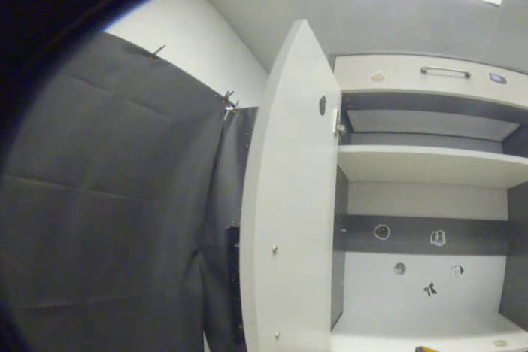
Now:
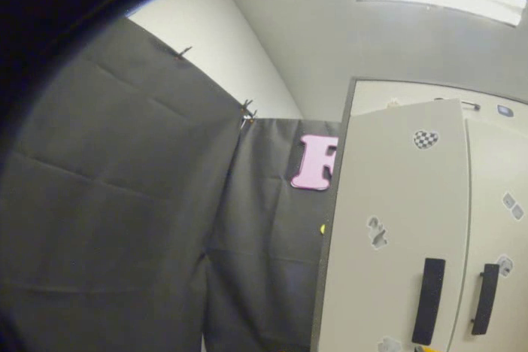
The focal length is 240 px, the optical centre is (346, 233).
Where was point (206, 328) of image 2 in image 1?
[207, 327]
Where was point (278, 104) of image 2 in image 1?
[260, 91]
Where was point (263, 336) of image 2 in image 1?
hidden
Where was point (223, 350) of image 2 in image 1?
[227, 349]
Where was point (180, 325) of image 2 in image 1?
[181, 326]
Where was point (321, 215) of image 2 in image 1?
hidden
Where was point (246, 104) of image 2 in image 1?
[227, 96]
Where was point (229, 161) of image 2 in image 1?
[214, 154]
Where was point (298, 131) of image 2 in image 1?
hidden
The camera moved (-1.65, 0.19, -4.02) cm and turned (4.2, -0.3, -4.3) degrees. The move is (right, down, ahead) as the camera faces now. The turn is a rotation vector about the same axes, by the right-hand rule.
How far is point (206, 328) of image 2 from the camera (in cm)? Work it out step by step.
Match in image 1: (207, 327)
Lens distortion: too large to triangulate
Depth by eye ≈ 88.7 cm
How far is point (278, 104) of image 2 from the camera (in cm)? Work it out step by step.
Match in image 1: (260, 91)
Lens distortion: too large to triangulate
Depth by eye ≈ 198.6 cm
